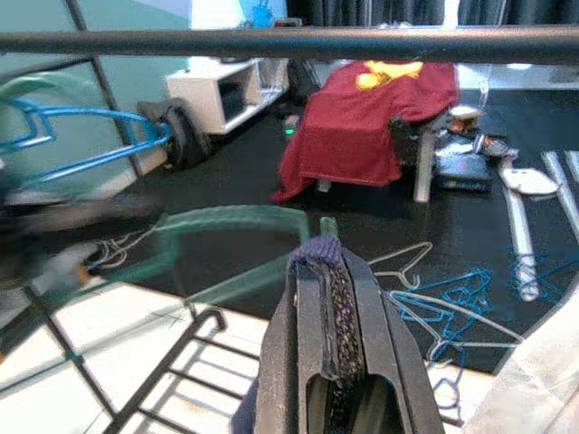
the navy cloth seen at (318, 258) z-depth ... 0.093 m
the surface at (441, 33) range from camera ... 0.185 m
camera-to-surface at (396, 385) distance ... 0.067 m
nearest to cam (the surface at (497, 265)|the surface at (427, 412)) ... the surface at (427, 412)
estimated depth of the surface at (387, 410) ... 0.068 m
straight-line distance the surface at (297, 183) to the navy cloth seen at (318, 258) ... 1.377 m
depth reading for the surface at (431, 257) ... 1.199 m
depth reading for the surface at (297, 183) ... 1.462 m
